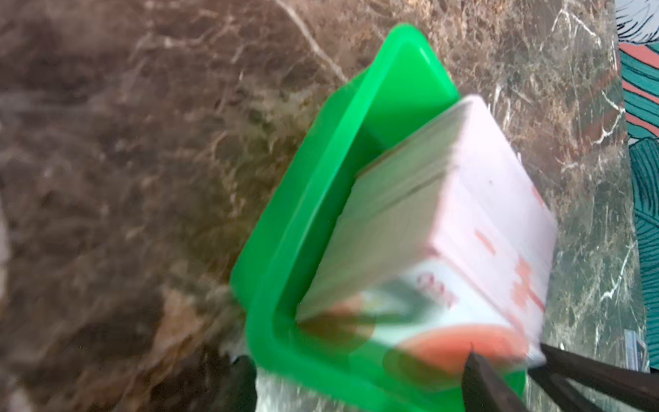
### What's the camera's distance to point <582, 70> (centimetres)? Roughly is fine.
32 centimetres from the camera.

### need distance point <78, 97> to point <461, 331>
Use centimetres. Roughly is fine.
About 12 centimetres apart.

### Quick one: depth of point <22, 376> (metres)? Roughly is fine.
It's 0.08 metres away.

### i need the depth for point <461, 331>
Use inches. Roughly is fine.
4 inches from the camera.

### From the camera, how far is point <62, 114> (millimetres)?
82 millimetres.

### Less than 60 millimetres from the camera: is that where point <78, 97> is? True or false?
false

